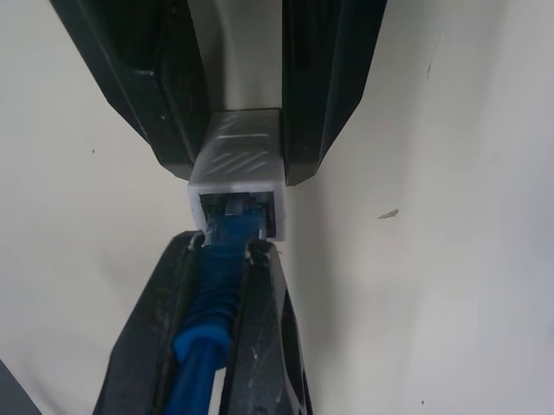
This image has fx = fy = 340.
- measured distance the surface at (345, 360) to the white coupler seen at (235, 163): 128 mm
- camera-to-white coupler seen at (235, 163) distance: 76 mm
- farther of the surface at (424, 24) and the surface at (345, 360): The surface at (345, 360)
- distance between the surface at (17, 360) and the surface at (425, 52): 218 mm
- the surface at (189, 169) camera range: 80 mm
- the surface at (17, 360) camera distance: 166 mm
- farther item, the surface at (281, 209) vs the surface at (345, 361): The surface at (345, 361)
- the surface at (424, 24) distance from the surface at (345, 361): 145 mm
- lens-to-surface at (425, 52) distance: 89 mm
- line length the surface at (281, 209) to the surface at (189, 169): 24 mm
